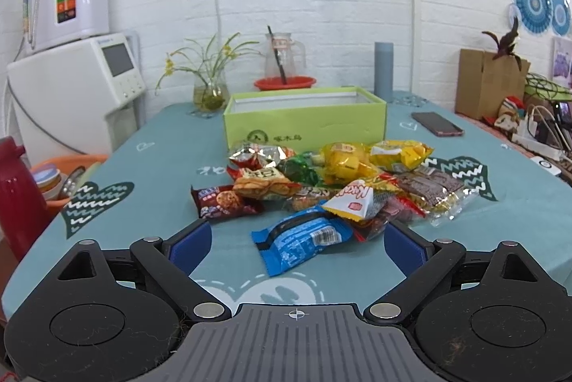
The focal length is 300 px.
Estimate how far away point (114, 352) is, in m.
0.04
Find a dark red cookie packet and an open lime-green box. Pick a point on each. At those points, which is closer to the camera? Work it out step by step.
Dark red cookie packet: pixel (222, 202), depth ≈ 36.1 cm
Open lime-green box: pixel (304, 120), depth ≈ 50.2 cm
Compare the depths: 36.1 < 50.2
Closer to the camera: dark red cookie packet
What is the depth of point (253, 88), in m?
0.99
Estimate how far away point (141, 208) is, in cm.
38.9
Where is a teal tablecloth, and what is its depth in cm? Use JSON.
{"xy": [158, 158], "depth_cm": 55.1}
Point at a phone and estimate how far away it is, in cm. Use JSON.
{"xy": [437, 124], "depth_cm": 66.0}
